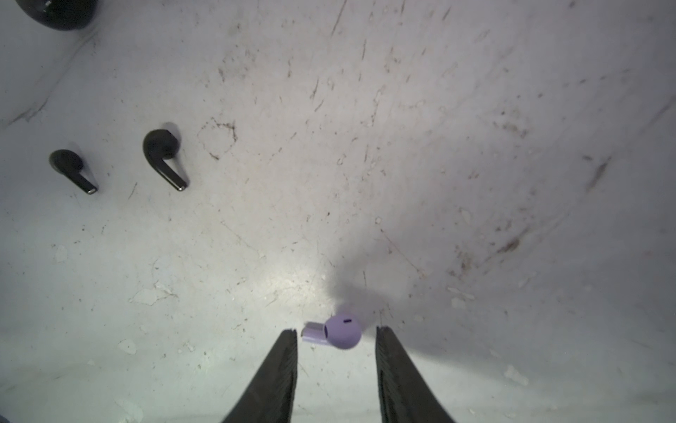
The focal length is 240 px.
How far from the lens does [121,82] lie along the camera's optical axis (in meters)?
0.143

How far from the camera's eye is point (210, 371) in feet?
0.481

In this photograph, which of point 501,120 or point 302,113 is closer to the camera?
point 501,120

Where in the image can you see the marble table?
(476, 147)

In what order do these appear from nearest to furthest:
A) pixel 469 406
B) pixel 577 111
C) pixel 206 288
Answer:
1. pixel 577 111
2. pixel 469 406
3. pixel 206 288

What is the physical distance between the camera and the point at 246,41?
0.387ft

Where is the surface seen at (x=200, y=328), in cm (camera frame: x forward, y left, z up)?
(14.5, 8.2, -7.1)

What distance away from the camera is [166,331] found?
6.05 inches

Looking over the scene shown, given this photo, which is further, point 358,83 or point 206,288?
point 206,288

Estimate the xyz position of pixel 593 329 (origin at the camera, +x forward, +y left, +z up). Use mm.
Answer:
(91, -100, -45)

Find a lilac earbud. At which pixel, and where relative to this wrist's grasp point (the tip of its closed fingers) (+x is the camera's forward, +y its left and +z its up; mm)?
(344, 332), offset (14, -6, -4)

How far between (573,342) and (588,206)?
51mm

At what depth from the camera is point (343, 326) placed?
0.110 meters

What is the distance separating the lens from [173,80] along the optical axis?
132 mm

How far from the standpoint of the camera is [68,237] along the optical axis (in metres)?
0.172

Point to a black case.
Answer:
(58, 11)

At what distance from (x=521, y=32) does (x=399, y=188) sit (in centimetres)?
6.9

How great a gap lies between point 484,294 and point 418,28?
10.7 cm

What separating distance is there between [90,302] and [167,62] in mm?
169

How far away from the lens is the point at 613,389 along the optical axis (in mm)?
91
